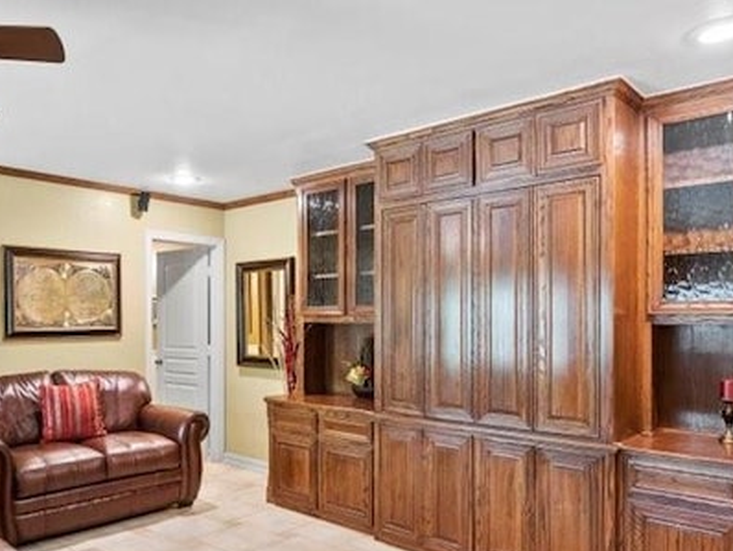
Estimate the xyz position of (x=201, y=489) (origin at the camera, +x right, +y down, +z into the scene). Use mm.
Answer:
(-1306, 1693, 4785)

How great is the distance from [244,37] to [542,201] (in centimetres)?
164

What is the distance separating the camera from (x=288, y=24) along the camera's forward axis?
2.40 meters

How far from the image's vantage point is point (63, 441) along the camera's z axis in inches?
156

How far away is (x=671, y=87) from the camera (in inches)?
127

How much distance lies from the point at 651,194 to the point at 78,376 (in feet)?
12.5

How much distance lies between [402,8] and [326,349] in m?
3.00

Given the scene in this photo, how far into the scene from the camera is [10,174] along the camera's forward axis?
441 centimetres

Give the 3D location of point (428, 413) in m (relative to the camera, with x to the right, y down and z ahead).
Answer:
(0.34, 0.78, 3.60)

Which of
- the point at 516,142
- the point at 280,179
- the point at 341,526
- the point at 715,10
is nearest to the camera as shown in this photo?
the point at 715,10

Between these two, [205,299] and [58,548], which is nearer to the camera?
[58,548]

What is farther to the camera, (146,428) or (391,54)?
(146,428)

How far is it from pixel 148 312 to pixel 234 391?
1.07m

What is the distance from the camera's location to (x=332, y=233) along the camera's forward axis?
458 centimetres

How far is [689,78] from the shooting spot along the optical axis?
312 centimetres

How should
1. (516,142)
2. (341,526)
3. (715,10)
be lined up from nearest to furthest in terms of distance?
1. (715,10)
2. (516,142)
3. (341,526)

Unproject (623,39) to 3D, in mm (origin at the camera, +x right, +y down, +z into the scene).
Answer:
(970, -899, 2686)

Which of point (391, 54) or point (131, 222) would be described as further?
point (131, 222)

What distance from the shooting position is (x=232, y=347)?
566 cm

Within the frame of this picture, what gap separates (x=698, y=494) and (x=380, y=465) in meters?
1.66

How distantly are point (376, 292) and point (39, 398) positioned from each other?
2411 mm

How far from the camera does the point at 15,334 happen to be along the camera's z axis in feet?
14.3

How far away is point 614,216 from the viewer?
10.1 ft
